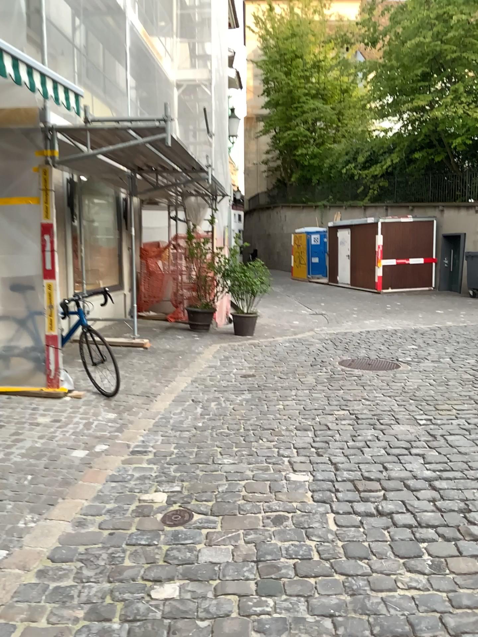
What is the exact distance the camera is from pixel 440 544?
253 centimetres

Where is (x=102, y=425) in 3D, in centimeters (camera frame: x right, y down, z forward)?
(-108, 85, 415)

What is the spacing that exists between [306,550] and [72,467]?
1648mm

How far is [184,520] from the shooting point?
2.80 metres

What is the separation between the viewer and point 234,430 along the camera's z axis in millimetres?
4105

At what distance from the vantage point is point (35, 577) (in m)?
2.33

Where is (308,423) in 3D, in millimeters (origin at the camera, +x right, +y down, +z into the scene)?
(553, 856, 4270)

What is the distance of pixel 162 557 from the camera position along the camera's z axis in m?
2.46

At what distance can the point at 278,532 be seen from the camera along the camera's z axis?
267 cm

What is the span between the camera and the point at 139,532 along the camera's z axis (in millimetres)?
2680

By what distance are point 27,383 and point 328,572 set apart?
3.54 metres

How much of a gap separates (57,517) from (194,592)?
3.22 ft

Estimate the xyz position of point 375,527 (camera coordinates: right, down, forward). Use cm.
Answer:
(69, 107, 270)

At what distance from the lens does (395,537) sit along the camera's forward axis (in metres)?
2.60

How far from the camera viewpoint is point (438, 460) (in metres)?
3.48
